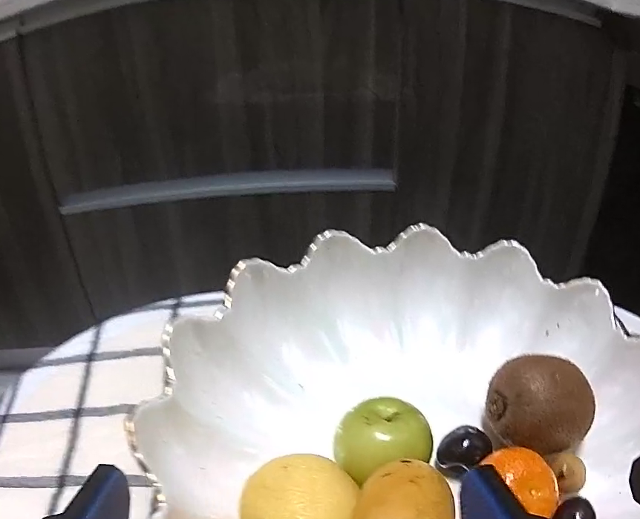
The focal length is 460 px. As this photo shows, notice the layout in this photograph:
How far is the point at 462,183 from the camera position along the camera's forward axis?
30.28 inches

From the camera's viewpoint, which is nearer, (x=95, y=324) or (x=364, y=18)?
(x=364, y=18)

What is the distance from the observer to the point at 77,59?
60.3 cm

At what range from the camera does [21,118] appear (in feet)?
2.076

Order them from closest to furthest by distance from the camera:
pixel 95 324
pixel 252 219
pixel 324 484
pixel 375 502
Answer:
1. pixel 375 502
2. pixel 324 484
3. pixel 252 219
4. pixel 95 324

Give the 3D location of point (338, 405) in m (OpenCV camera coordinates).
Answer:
(0.011, 0.086, 0.261)

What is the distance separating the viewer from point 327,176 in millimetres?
753

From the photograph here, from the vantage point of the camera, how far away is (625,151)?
2.161 ft

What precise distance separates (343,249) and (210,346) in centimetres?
11.0

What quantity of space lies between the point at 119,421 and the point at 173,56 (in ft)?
1.861

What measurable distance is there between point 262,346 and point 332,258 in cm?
7.5

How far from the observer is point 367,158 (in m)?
0.741

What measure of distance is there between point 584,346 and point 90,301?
860 millimetres

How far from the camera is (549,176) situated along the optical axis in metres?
0.764

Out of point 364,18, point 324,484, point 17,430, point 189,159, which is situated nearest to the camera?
point 324,484

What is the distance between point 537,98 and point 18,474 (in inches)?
33.06

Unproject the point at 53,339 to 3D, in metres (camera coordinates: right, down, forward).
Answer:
(-0.595, 0.158, 0.882)

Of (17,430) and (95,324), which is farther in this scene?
(95,324)

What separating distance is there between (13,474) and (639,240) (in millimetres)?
870

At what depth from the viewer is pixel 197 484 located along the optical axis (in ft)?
0.594

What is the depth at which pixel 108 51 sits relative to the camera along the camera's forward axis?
60.5 centimetres

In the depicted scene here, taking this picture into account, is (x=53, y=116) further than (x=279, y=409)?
Yes

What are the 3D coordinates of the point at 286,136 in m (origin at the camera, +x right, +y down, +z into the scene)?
(-0.050, -0.200, 0.713)
